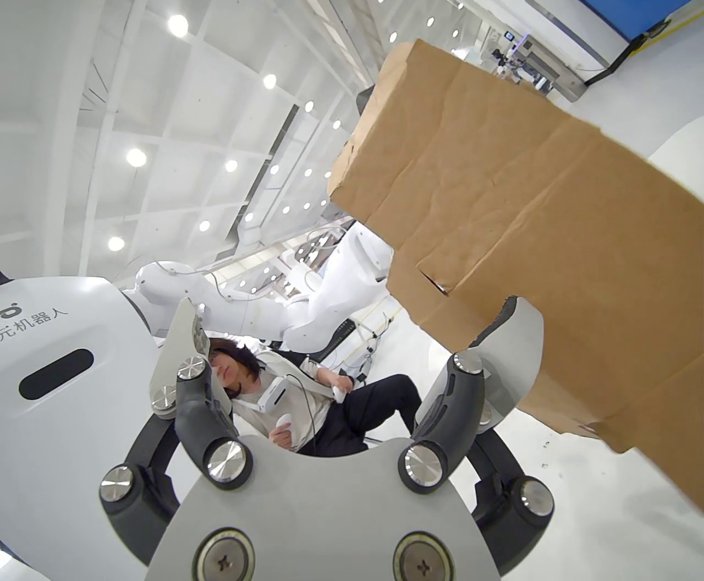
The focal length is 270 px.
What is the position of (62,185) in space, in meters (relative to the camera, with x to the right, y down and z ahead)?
(-2.629, -0.829, 2.351)

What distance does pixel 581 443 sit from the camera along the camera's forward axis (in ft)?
0.67

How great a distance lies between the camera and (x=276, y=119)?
151.22 inches

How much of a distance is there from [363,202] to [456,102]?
0.188 ft

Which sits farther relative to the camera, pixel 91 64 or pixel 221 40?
pixel 221 40

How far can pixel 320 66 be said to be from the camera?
3807 millimetres

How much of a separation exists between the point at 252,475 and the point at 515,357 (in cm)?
8.0

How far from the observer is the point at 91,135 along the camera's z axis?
2429 millimetres

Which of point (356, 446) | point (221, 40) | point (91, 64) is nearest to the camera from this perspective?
point (356, 446)

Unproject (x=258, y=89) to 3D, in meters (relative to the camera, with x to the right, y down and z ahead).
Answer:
(-1.069, -2.392, 3.381)

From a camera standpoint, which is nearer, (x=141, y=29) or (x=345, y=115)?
(x=141, y=29)

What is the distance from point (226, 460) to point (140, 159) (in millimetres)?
3803

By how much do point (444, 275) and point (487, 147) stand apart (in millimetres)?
58

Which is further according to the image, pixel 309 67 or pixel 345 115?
pixel 345 115

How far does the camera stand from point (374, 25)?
354.6 centimetres

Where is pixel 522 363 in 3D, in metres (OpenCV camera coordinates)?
(0.057, 0.028, 0.079)

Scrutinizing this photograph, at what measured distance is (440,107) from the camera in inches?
4.06

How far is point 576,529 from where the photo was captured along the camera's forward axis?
163 millimetres

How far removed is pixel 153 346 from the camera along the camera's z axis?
1.102 feet

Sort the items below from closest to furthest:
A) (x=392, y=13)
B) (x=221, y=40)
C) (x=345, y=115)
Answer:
(x=221, y=40), (x=392, y=13), (x=345, y=115)

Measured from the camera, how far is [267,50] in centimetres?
315.8

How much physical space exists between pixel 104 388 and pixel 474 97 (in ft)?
1.31

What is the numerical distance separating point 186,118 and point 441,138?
383.0 centimetres
